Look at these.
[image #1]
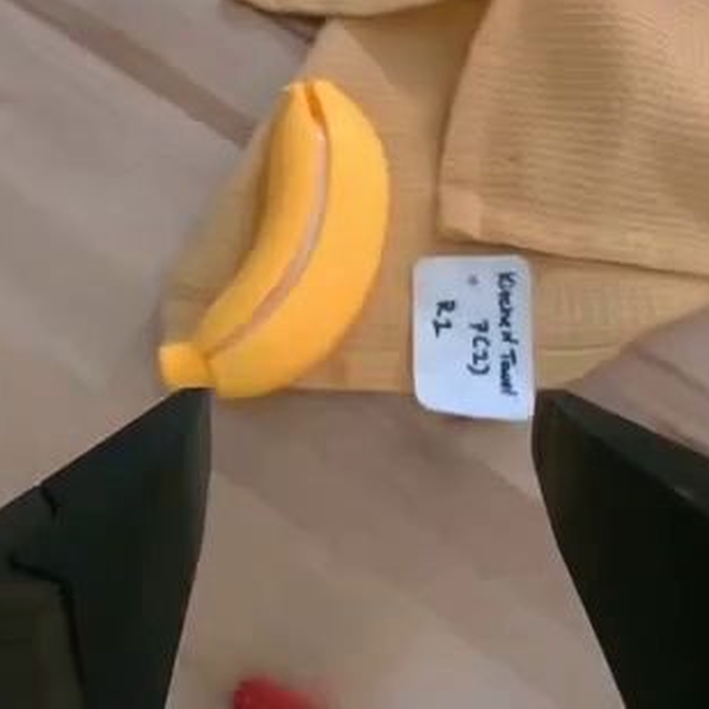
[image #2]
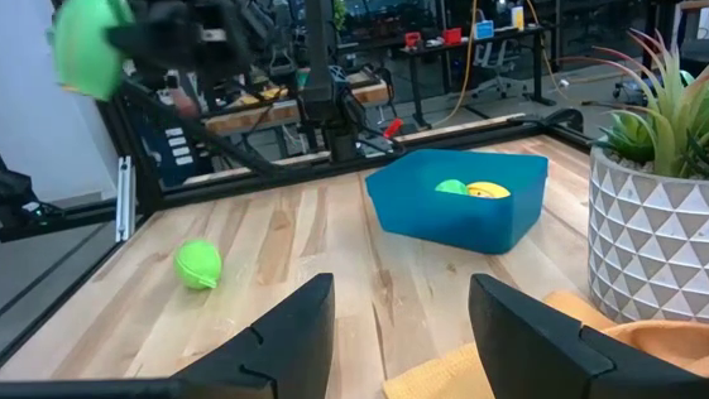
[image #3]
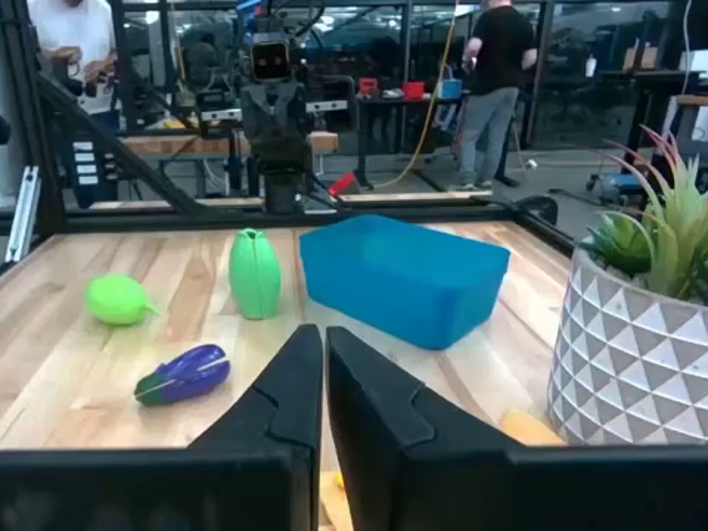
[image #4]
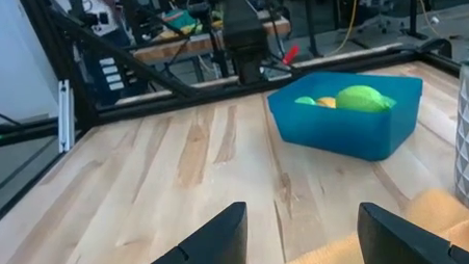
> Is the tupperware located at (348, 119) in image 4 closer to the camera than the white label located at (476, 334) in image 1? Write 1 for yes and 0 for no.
0
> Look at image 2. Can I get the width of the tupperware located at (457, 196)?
around 19.7 cm
